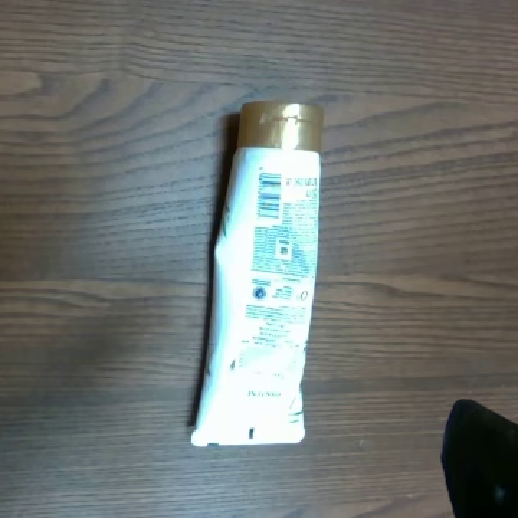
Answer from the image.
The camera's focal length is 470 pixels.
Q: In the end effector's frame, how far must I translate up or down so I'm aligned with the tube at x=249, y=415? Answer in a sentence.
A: For the arm to point straight at the tube at x=249, y=415, its up/down shift in the gripper frame is 139 mm down.
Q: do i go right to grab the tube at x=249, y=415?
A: Yes
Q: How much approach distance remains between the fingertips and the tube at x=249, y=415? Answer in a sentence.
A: The tube at x=249, y=415 lies ahead of the gripper tips, along the gripper axis, by 145 mm.
